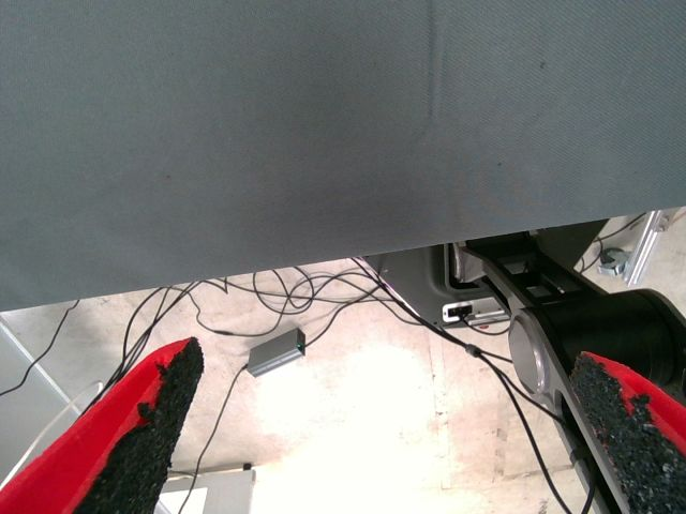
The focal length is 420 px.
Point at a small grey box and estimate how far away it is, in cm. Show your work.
Position in the image: (284, 348)
Opposite edges: (247, 365), (305, 339)
Size in the image = √((305 − 247)² + (365 − 339)²) = 64 px
True size ≈ 22.0 cm
Depth = focal length × true size ÷ size in the image = 420 × 22.0 ÷ 64 = 144.4 cm
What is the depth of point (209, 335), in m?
1.44
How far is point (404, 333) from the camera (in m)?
1.48
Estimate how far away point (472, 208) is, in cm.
21.5
